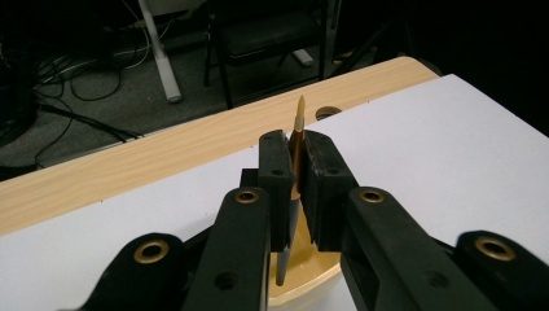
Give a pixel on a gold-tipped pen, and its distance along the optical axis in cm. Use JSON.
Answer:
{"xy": [298, 139], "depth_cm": 11.0}

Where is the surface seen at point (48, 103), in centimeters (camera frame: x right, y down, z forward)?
(-112.4, -26.0, 139.1)

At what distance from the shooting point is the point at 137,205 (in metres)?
0.336

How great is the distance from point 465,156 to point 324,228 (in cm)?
39.7

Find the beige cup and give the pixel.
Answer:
(311, 277)

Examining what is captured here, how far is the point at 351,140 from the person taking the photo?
15.84 inches

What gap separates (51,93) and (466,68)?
1.895 m

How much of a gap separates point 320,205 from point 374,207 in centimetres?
1.7

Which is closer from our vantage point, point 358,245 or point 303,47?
point 358,245

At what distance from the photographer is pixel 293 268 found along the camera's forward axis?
286 millimetres

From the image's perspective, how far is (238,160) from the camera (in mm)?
379

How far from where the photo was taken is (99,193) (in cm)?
37.0

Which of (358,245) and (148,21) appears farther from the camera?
(148,21)

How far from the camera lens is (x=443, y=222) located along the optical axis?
1.077 feet

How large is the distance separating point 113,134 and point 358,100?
3.852 feet

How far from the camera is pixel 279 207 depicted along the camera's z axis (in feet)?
0.273

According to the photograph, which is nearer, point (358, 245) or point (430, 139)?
point (358, 245)

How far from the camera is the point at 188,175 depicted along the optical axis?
1.197ft

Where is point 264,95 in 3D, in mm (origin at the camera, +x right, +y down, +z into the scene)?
(-42, -301, 1416)
